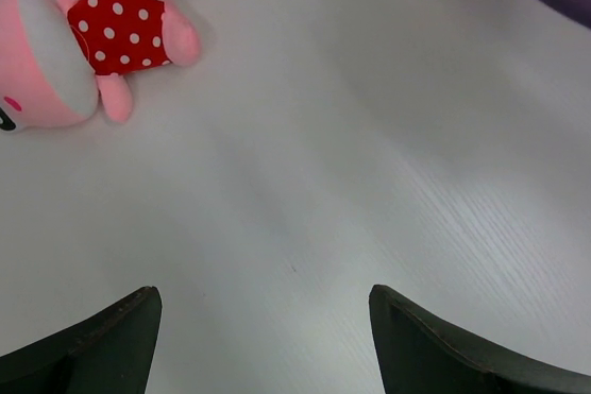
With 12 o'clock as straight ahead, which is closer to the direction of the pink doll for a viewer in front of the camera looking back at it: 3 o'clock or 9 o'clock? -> 3 o'clock
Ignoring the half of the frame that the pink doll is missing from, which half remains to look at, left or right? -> left
